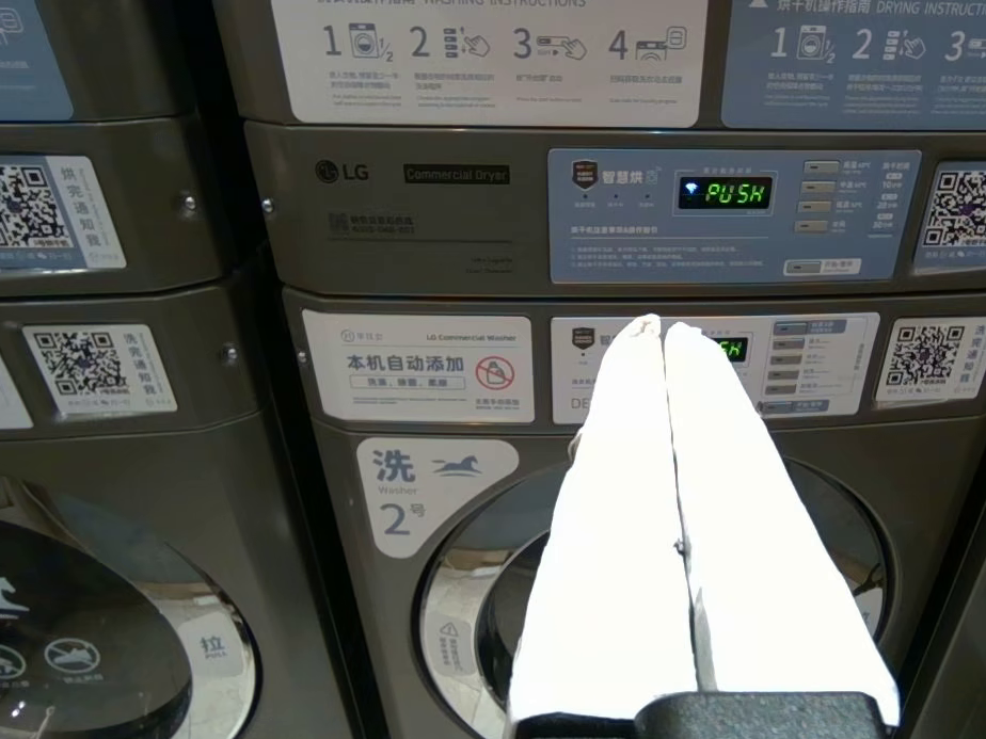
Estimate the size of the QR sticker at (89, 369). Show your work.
True size: about 9.9 cm
Edges: (41, 371), (163, 368)
Size in the image = sqrt((163 - 41)^2 + (371 - 368)^2) = 122 px
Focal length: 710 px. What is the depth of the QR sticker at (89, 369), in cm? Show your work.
Distance from the camera = focal length * true size / size in the image = 710 * 9.9 / 122 = 57.6 cm
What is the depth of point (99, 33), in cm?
47.1
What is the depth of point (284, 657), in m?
0.805
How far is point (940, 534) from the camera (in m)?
0.761
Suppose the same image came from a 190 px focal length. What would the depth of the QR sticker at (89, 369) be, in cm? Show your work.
Distance from the camera = focal length * true size / size in the image = 190 * 9.9 / 122 = 15.4 cm
